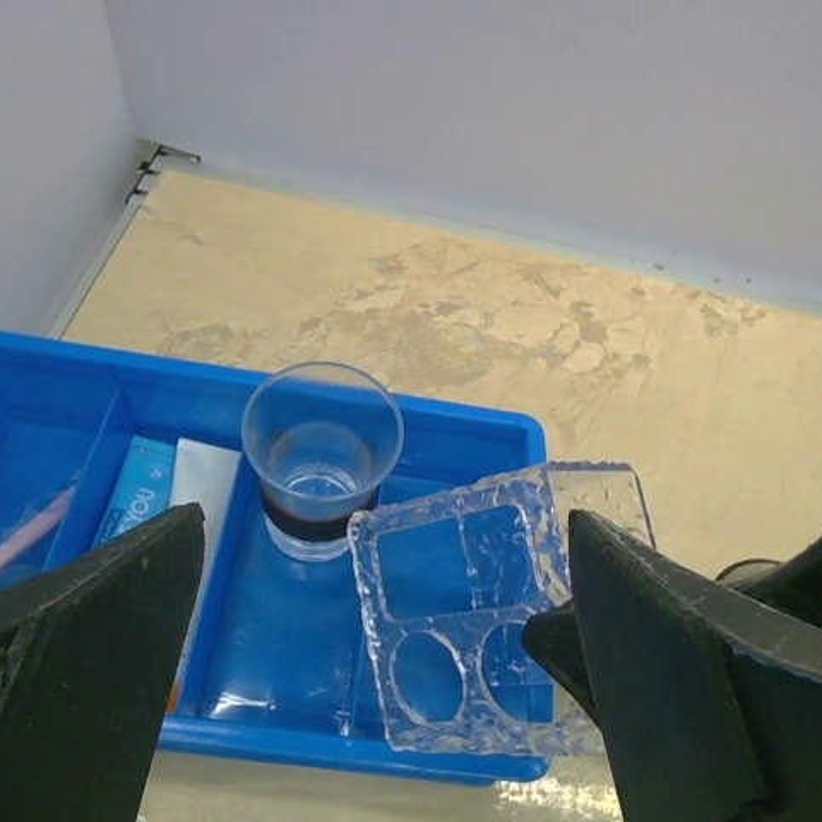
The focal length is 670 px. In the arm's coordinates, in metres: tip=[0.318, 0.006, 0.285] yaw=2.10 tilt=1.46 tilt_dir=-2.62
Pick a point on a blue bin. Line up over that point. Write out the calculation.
Blue bin: pixel (11, 415)
Spot straight below the gripper: (335, 741)
Gap right in the image ~ -0.223 m
Gap up in the image ~ 0.184 m
Image right, in the arm's axes = (cos(yaw), sin(yaw)) = (cos(2.10), sin(2.10)) = (-0.505, 0.863)
Image up, in the arm's axes = (-sin(yaw), cos(yaw)) = (-0.863, -0.505)
Move = gap right * image right + gap up * image up = -0.223 * (-0.505, 0.863) + 0.184 * (-0.863, -0.505) = (-0.046, -0.285) m
Target = tip + move = (0.318, 0.006) + (-0.046, -0.285) = (0.272, -0.279) m
Length of the move = sqrt((-0.046)**2 + (-0.285)**2) = 0.289 m
Lined up before moving (within 0.02 m)? 0.289 >= 0.02, so no
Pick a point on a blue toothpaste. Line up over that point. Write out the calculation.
Blue toothpaste: pixel (141, 495)
Spot straight below the gripper: (335, 741)
Gap right in the image ~ -0.127 m
Gap up in the image ~ 0.128 m
Image right, in the arm's axes = (cos(yaw), sin(yaw)) = (cos(2.10), sin(2.10)) = (-0.505, 0.863)
Image up, in the arm's axes = (-sin(yaw), cos(yaw)) = (-0.863, -0.505)
Move = gap right * image right + gap up * image up = -0.127 * (-0.505, 0.863) + 0.128 * (-0.863, -0.505) = (-0.046, -0.174) m
Target = tip + move = (0.318, 0.006) + (-0.046, -0.174) = (0.272, -0.168) m
Length of the move = sqrt((-0.046)**2 + (-0.174)**2) = 0.180 m
Lined up before moving (within 0.02 m)? 0.180 >= 0.02, so no
